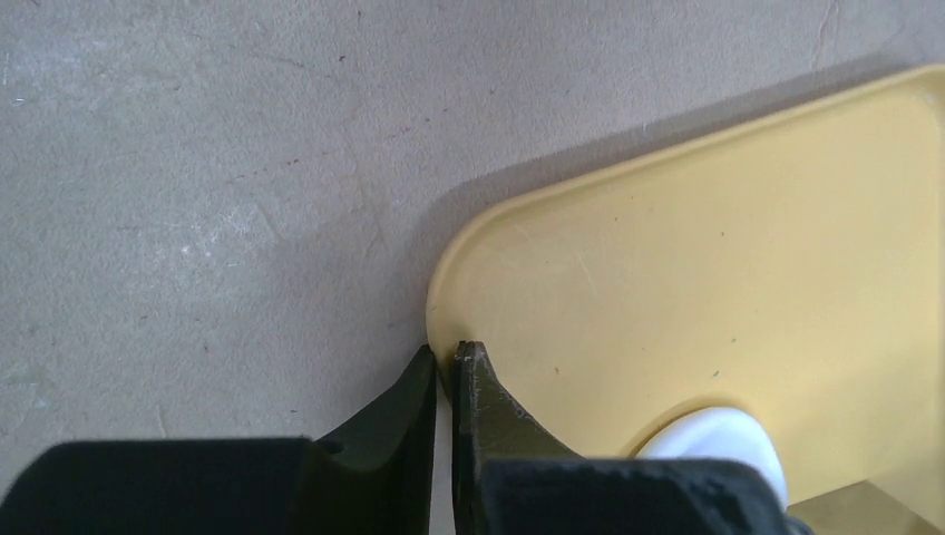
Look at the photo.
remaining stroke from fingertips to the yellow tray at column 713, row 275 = 1.2 in.
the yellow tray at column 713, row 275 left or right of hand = Right.
